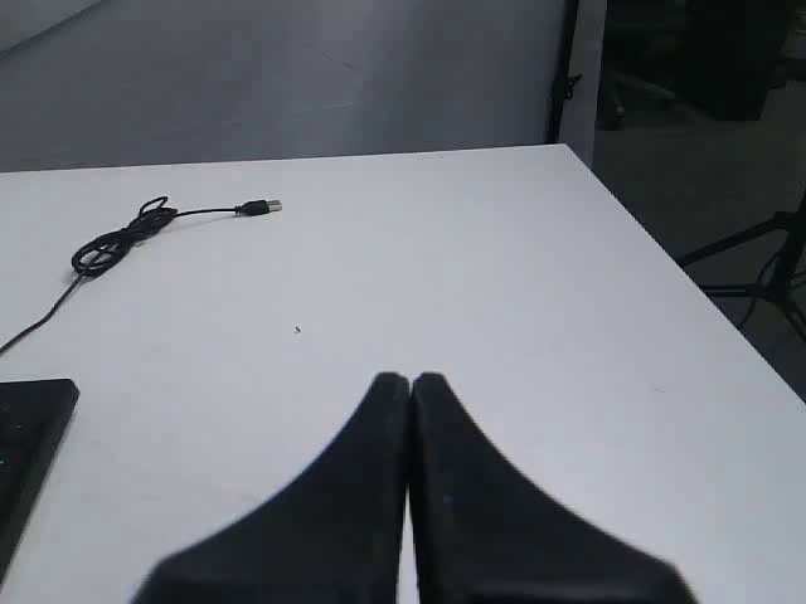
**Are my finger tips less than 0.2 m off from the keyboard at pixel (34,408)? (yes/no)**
no

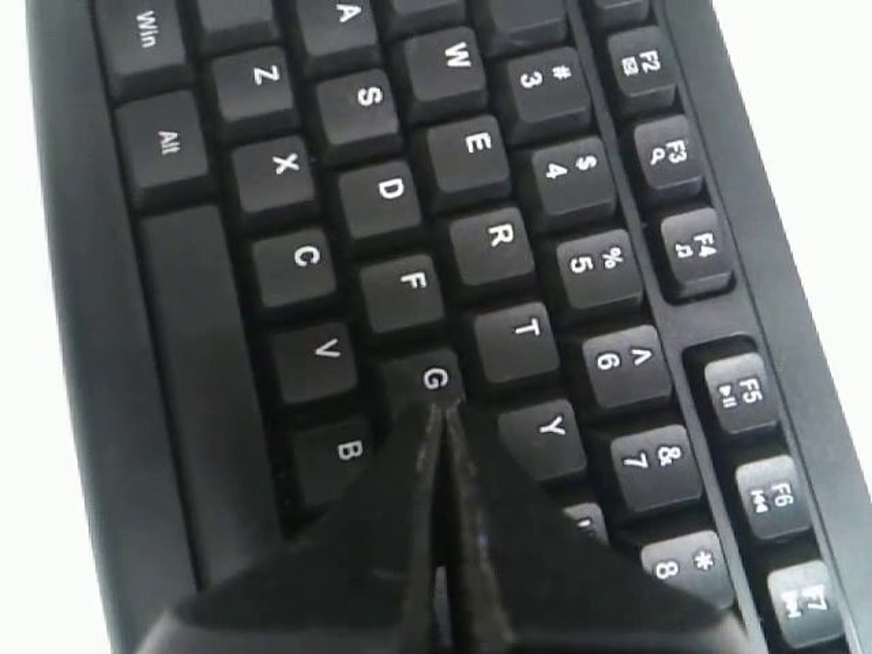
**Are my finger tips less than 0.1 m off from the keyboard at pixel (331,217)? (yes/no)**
yes

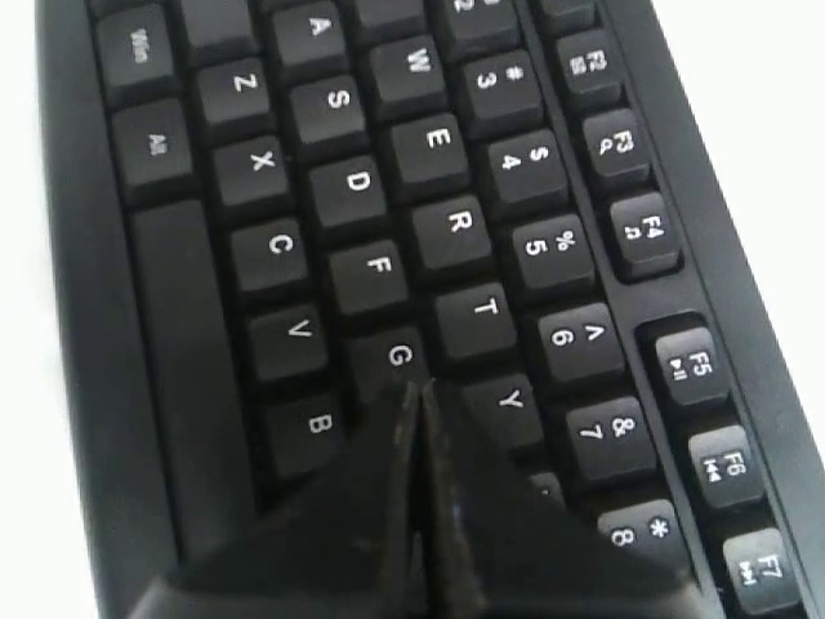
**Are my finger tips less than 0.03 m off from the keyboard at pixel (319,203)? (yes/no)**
no

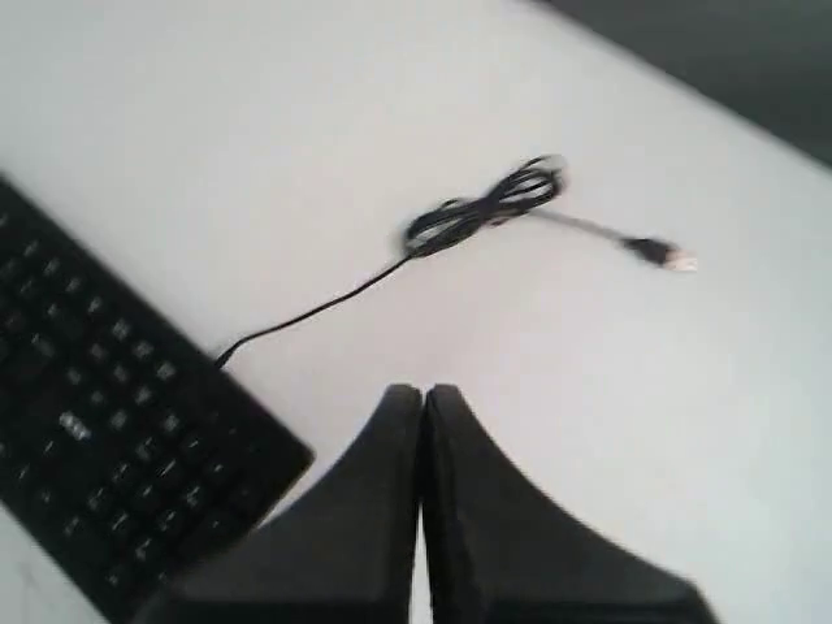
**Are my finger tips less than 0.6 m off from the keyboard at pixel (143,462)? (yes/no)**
yes

